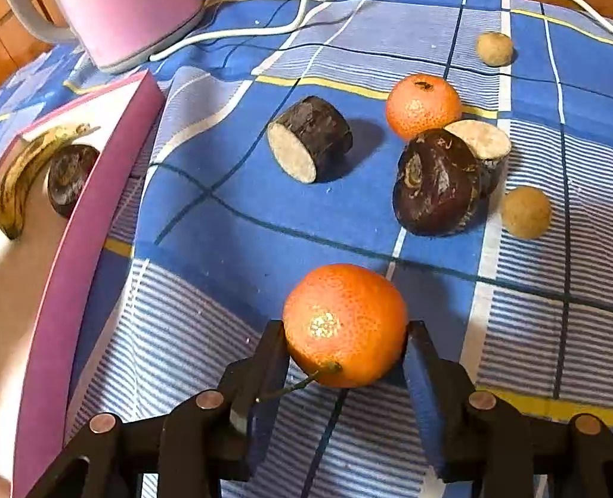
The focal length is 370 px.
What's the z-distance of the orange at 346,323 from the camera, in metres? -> 0.102 meters
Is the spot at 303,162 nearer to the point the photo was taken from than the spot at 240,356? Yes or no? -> no
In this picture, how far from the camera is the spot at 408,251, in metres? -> 0.148 meters
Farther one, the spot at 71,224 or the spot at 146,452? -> the spot at 71,224
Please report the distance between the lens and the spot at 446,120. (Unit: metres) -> 0.156 meters
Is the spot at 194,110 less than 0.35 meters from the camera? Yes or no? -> yes
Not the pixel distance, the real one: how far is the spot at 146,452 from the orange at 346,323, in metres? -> 0.064 meters
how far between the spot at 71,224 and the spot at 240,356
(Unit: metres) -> 0.110 meters
